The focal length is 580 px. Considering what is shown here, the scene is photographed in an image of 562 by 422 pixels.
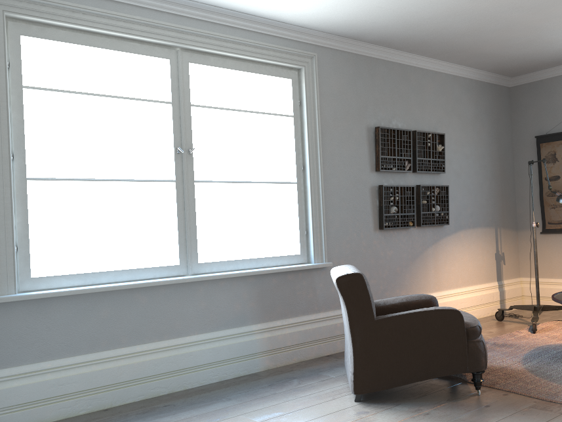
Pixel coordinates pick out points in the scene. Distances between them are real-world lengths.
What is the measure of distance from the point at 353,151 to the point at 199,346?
223 cm

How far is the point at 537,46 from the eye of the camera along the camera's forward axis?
5.67m

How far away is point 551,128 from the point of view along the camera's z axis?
6.57m

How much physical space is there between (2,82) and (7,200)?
0.69m

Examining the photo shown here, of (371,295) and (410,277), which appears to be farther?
(410,277)

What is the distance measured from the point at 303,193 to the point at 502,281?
3.07 metres

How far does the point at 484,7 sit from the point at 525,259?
3413mm

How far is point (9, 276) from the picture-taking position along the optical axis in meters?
3.41

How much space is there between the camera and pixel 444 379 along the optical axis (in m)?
3.91

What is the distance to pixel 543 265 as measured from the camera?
667 centimetres

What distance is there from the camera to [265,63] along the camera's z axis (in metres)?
4.76

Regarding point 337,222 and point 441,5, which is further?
point 337,222

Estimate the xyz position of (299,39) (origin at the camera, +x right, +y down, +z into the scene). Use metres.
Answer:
(0.16, -1.44, 4.90)

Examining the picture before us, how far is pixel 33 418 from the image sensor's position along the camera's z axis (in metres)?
3.42

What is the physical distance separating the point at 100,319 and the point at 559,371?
122 inches

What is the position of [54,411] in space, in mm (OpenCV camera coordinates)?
(-1352, 1196, 3498)

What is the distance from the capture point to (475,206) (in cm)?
639

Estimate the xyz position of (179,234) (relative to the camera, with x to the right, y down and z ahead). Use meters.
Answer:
(-0.72, 0.17, 4.16)

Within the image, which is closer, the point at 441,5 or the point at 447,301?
the point at 441,5

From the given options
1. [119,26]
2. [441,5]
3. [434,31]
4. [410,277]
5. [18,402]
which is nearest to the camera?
[18,402]

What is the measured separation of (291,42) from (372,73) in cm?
99

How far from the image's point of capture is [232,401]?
12.1ft

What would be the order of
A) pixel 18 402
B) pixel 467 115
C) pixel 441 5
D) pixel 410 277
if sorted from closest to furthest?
pixel 18 402 < pixel 441 5 < pixel 410 277 < pixel 467 115
